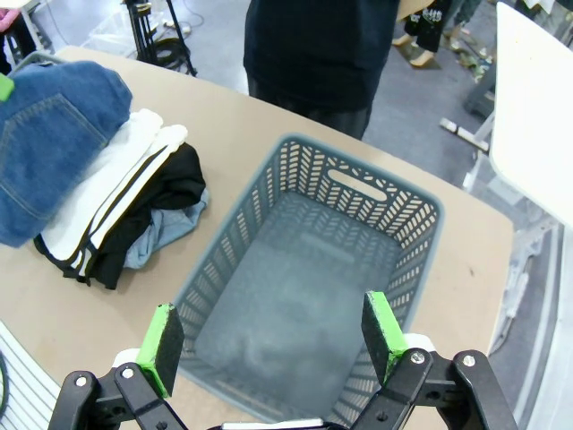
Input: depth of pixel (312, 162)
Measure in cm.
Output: 42.2 centimeters
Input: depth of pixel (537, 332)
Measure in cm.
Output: 125.5 centimeters
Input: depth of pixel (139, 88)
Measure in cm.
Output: 59.8 centimeters
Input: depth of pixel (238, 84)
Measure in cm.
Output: 181.4 centimeters
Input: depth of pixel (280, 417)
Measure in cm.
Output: 28.8 centimeters
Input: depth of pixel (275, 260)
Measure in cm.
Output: 45.1 centimeters
